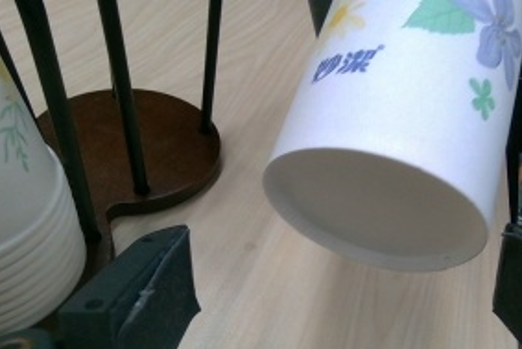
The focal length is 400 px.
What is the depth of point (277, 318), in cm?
19.1
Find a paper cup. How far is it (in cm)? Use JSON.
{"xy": [382, 170], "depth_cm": 7.7}
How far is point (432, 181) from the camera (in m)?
0.075
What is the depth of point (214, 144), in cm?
25.0
